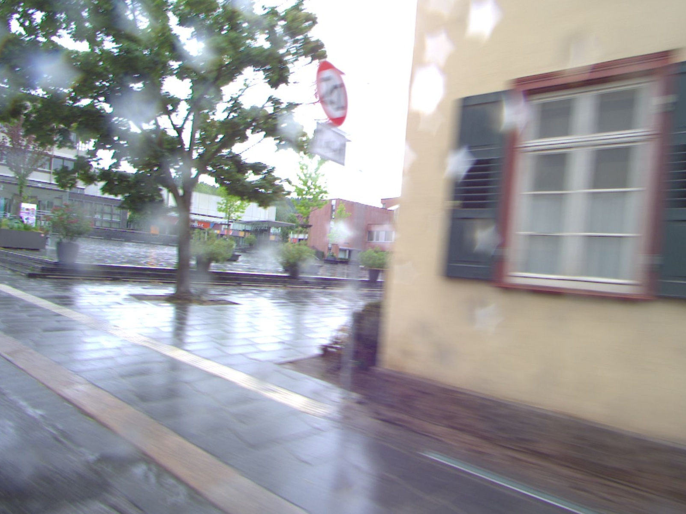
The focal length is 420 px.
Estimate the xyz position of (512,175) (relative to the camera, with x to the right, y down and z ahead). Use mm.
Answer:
(1374, -634, 3363)

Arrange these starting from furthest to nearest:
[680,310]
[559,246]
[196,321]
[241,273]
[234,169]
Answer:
[241,273] > [234,169] > [196,321] > [559,246] > [680,310]

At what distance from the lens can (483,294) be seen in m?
3.39

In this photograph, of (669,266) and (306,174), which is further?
(306,174)

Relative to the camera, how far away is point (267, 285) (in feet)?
54.7

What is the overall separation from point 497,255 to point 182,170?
890cm

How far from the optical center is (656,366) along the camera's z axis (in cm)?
266

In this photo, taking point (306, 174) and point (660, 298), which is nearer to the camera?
point (660, 298)

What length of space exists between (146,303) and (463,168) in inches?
319

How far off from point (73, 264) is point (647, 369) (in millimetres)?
14658

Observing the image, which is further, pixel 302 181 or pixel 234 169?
pixel 302 181

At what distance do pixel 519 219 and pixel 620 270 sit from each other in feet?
2.66

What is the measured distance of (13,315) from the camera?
699cm

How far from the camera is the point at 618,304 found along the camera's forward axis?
9.30 ft

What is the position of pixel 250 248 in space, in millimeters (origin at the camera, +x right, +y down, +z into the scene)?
(-12868, -1168, 59833)

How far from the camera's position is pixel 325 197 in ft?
75.0

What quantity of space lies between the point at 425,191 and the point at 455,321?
3.77ft

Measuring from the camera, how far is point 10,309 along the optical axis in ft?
25.0

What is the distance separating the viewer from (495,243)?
333 cm

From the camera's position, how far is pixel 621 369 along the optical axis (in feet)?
9.12

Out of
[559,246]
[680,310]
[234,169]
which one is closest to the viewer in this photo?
[680,310]

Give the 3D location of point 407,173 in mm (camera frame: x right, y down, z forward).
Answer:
(606, -748, 3953)

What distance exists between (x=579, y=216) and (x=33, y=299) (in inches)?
385
